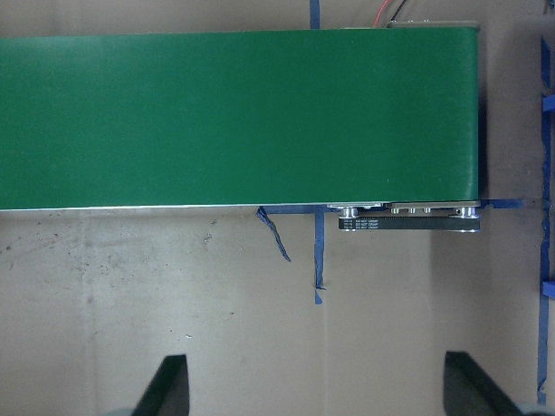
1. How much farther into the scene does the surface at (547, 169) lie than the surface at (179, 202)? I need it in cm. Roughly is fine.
Approximately 6 cm
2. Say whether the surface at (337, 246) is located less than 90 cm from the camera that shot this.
Yes
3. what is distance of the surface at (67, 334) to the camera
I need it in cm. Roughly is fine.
Approximately 45 cm
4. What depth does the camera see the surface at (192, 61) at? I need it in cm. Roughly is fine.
Approximately 37 cm
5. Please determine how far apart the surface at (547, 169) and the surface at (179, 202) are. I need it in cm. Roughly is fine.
Approximately 37 cm
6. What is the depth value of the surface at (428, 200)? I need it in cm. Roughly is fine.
Approximately 37 cm
